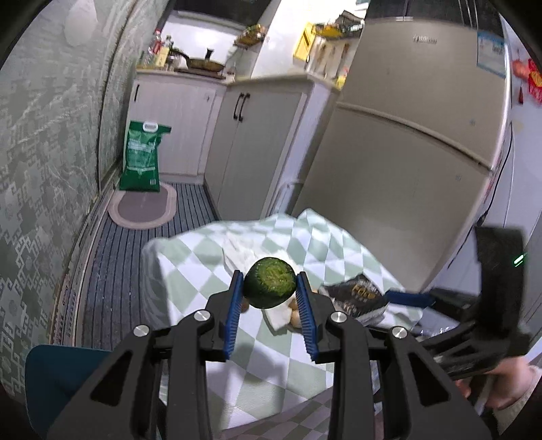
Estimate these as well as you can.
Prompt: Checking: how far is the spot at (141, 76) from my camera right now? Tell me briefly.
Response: Estimated at 79.6 cm.

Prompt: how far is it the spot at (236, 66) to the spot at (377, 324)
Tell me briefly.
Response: That's roughly 184.2 cm.

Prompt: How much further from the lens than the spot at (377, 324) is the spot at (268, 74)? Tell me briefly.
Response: My estimate is 92.6 cm.

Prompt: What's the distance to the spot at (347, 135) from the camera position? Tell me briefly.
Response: Close to 42.3 cm.

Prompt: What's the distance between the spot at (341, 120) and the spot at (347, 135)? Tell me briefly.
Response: They're about 4.7 cm apart.

